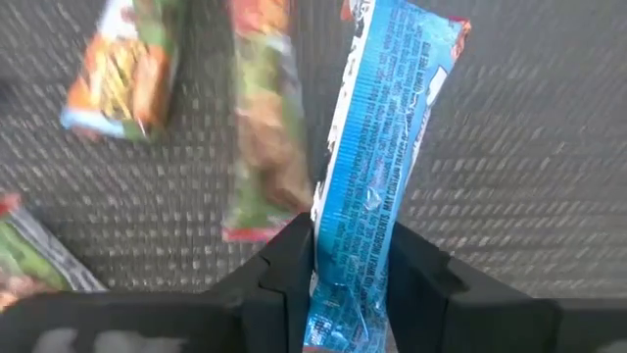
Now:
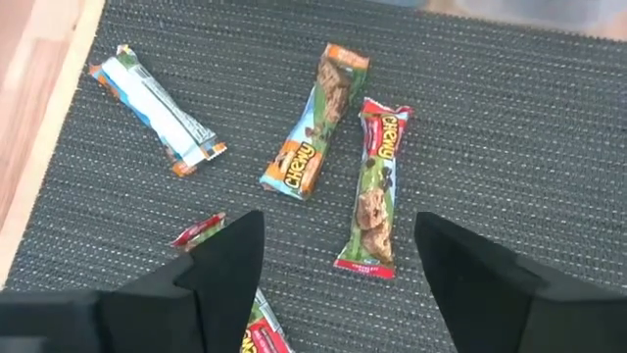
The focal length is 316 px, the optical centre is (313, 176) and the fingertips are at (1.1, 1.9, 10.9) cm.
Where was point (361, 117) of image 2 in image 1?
out of view
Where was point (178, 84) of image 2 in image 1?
out of view
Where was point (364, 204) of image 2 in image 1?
[250, 122]
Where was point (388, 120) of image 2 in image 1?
out of view
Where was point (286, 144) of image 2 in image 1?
[92, 45]
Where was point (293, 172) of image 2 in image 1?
[114, 91]
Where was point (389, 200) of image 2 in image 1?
[291, 108]
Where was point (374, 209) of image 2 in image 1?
[269, 128]
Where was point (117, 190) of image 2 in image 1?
out of view
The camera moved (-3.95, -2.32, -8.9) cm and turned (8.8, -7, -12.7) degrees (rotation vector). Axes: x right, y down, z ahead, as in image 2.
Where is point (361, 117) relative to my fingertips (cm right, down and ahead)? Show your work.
Match in image 1: out of view, so can't triangulate
Depth ≈ 23.2 cm
Right of the camera = (x − centre x) × depth / focal length = (361 − 313) × 23.2 / 316 = 3.5 cm
Down from the camera = (y − centre y) × depth / focal length = (117 − 176) × 23.2 / 316 = -4.3 cm
Offset = (right, down, depth) − fingertips = (3.5, -4.3, 23.2) − (1.1, 1.9, 10.9) = (2.4, -6.2, 12.3) cm
Would closing now pinch that exact spot? no
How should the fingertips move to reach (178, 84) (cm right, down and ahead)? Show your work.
Match in image 1: out of view, so can't triangulate
Depth ≈ 25.7 cm
Right of the camera = (x − centre x) × depth / focal length = (178 − 313) × 25.7 / 316 = -11.0 cm
Down from the camera = (y − centre y) × depth / focal length = (84 − 176) × 25.7 / 316 = -7.5 cm
Offset = (right, down, depth) − fingertips = (-11.0, -7.5, 25.7) − (1.1, 1.9, 10.9) = (-12.1, -9.4, 14.8) cm
Would closing now pinch that exact spot? no
